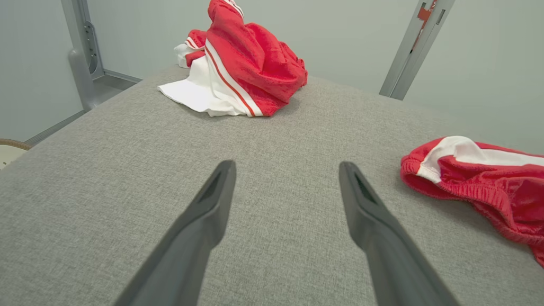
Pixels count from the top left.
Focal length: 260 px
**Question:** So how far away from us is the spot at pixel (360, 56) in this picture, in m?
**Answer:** 0.713 m.

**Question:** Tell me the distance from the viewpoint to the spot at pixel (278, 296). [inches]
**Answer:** 6.6 in.

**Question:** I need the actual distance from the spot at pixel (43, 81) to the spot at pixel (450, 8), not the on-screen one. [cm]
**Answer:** 97.6 cm.

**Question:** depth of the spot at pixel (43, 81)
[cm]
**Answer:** 59.9 cm.

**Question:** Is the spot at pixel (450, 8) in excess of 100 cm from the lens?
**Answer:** Nope.

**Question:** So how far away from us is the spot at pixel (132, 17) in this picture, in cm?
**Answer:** 81.9 cm.

